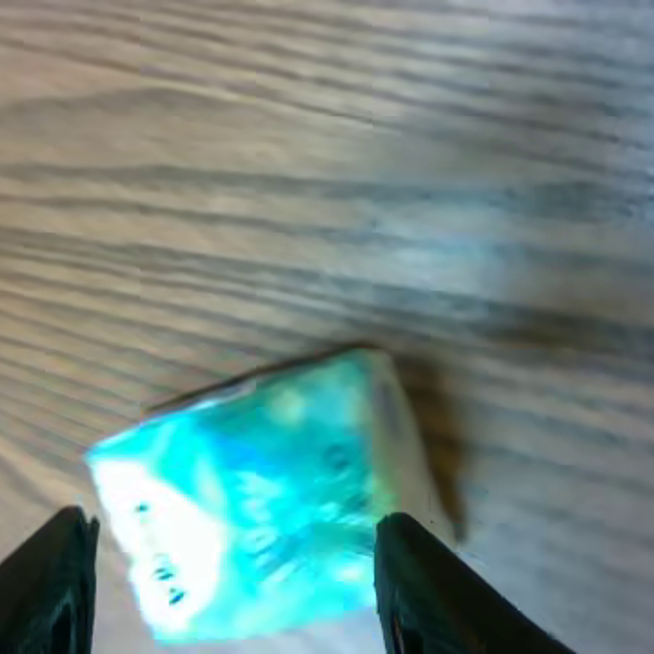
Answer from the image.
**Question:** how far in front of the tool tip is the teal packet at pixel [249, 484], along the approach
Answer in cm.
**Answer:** 2.4 cm ahead.

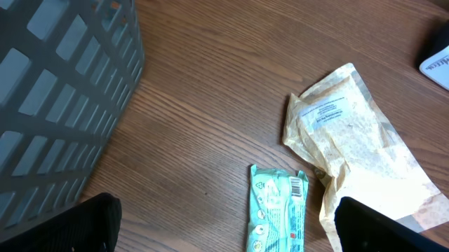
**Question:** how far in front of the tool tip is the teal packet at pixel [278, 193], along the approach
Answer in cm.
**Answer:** 15.6 cm ahead.

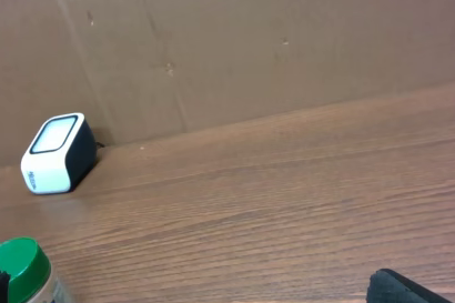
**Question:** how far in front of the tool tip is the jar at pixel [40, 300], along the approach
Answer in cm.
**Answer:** 14.1 cm ahead.

